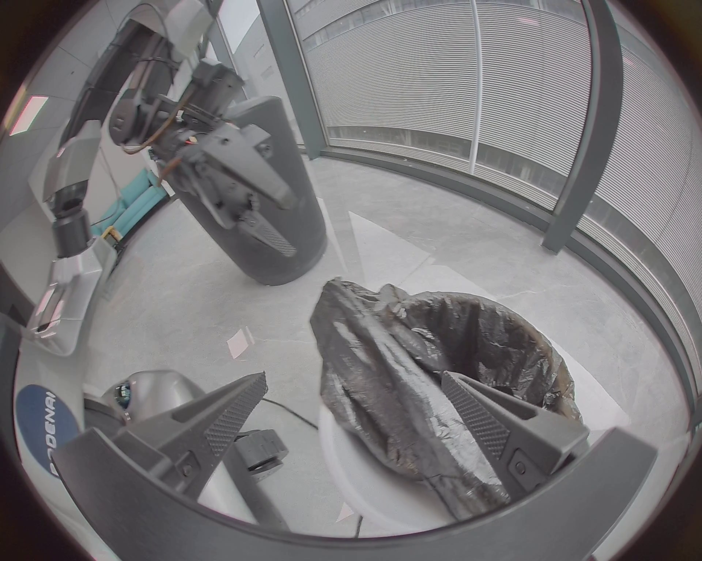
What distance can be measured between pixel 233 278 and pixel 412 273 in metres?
0.623

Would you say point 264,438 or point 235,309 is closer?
point 264,438

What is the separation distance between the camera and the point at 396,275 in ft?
1.648

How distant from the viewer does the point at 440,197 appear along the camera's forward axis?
2.266 feet

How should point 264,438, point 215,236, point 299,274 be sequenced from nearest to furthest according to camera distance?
point 264,438
point 215,236
point 299,274

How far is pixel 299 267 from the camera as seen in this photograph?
1.813ft

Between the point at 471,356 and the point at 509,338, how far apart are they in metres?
0.053

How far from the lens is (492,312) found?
16.8 cm

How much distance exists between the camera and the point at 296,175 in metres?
0.398

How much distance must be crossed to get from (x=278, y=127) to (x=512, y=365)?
0.540 metres

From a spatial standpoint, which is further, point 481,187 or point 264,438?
point 481,187

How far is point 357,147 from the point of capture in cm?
102.5

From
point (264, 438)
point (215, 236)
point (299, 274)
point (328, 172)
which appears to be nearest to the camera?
point (264, 438)

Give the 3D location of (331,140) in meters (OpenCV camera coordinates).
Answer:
(-0.130, -0.993, 1.146)

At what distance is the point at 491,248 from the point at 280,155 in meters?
0.618

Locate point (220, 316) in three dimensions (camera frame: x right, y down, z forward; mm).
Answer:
(-432, 117, 550)

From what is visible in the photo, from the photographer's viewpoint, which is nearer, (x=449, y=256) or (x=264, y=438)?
(x=264, y=438)

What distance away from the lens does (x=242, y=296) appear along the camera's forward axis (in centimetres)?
58.2

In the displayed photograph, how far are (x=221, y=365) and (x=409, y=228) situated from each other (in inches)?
28.58

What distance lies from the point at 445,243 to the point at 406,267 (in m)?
0.156

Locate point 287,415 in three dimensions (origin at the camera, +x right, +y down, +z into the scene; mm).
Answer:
(-137, 291, 349)

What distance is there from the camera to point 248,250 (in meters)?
0.463

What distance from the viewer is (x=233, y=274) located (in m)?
0.654
